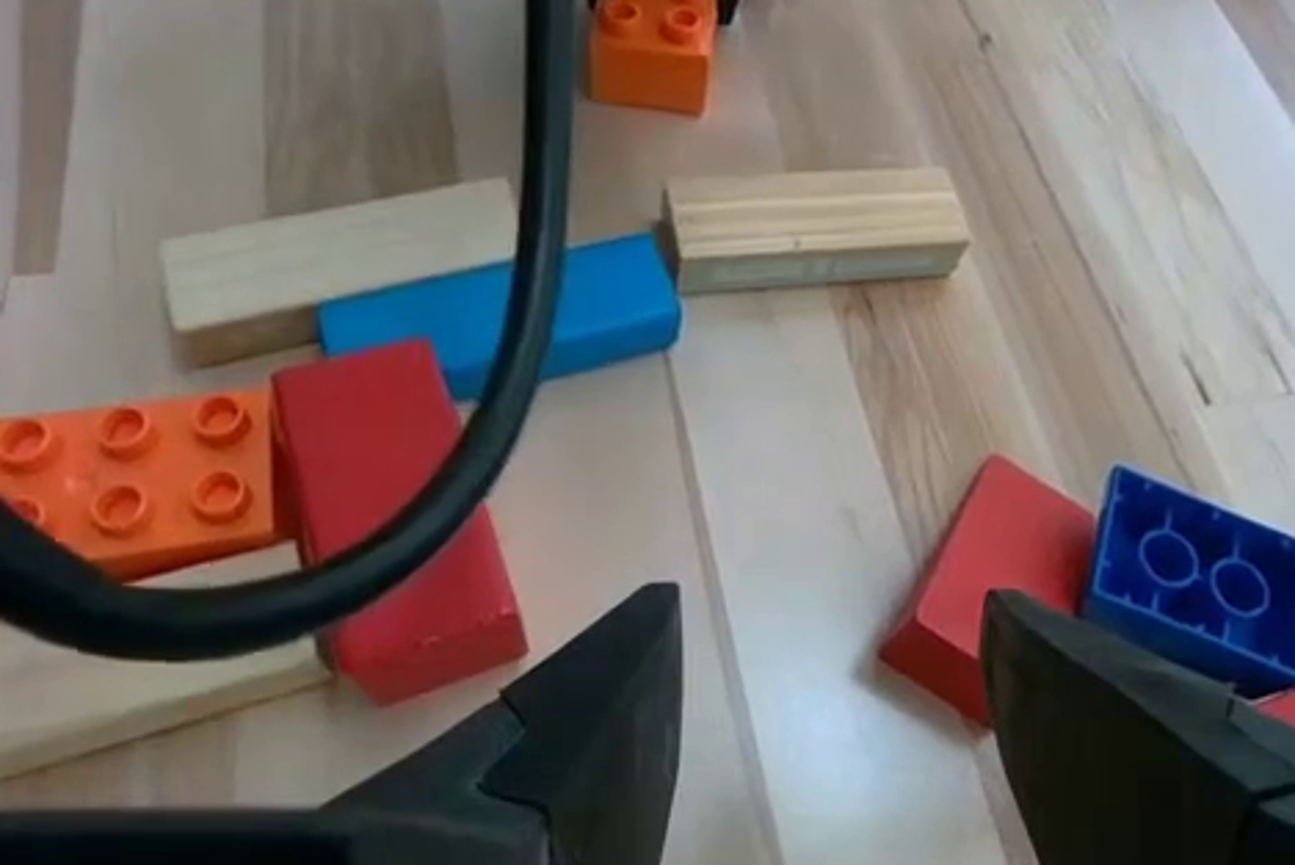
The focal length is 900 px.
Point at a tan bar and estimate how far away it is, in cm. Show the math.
Pixel: (815, 222)
Edges: (668, 237), (965, 218)
Size in pixels = √((965 - 668)² + (237 - 218)²) = 298 px
Real size ≈ 7.6 cm
Depth = focal length · real size / size in pixels = 900 · 7.6 / 298 = 23.0 cm
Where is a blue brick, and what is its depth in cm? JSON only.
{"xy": [1208, 581], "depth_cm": 18.4}
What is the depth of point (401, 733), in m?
0.169
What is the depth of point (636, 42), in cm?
23.4
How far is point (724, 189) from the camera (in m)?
0.220
